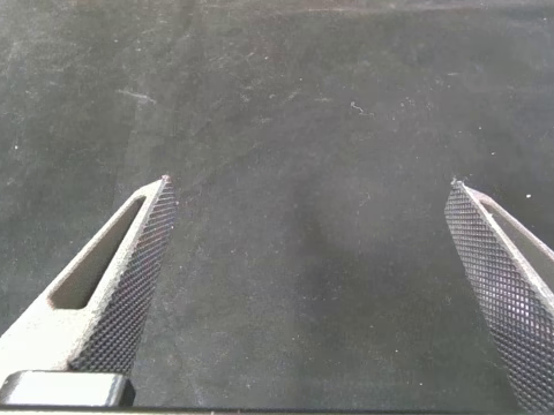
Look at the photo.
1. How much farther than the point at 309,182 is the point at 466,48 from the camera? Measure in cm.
About 4.6 cm.
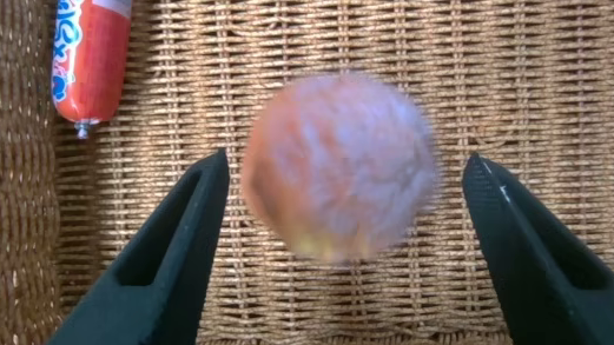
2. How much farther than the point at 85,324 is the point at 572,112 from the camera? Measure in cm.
About 11.8 cm.
